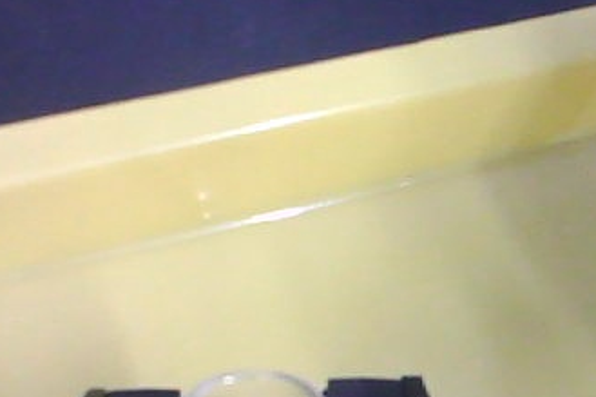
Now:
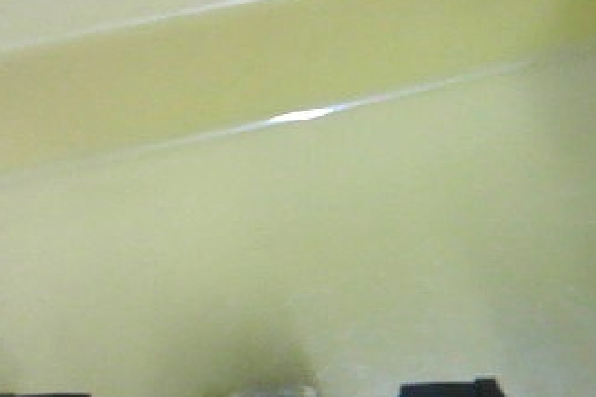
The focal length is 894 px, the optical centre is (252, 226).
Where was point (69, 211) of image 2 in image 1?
[51, 302]
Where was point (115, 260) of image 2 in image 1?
[87, 341]
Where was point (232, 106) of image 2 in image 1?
[181, 217]
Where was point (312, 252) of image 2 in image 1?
[246, 333]
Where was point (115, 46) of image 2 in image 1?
[87, 177]
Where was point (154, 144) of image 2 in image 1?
[119, 248]
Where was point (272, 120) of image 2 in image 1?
[213, 228]
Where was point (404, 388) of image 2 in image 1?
on the gripper
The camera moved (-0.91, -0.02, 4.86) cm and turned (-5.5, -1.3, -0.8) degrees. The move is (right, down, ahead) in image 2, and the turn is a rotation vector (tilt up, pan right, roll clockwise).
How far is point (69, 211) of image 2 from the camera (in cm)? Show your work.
In image 1: (51, 302)
Lens distortion: small
With the camera's turn undone = (51, 302) rotated by (5.5, 1.3, 0.8) degrees = (72, 213)
Disparity in x = 72 − 69 = 3 px, too small to triangulate
Depth by eye ≈ 17.9 cm
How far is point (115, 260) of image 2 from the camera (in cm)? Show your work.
In image 1: (87, 341)
Lens distortion: small
With the camera's turn undone = (87, 341) rotated by (5.5, 1.3, 0.8) degrees = (108, 252)
Disparity in y = 252 − 260 = -8 px, too small to triangulate
Depth by eye ≈ 17.8 cm
